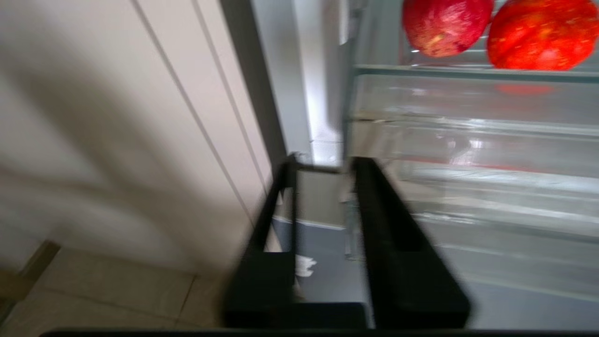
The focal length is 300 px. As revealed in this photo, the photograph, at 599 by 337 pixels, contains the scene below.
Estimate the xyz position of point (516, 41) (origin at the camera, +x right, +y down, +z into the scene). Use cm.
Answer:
(15.5, -9.2, 21.6)

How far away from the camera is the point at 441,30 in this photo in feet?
0.81

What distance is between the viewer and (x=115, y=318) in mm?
965

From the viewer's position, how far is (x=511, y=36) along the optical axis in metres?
0.22

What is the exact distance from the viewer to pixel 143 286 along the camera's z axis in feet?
3.27

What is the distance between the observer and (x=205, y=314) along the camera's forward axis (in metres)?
0.93

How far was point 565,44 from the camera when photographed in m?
0.20

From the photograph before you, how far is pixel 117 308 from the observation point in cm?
97.9

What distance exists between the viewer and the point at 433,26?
247mm

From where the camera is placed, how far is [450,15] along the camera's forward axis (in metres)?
0.24
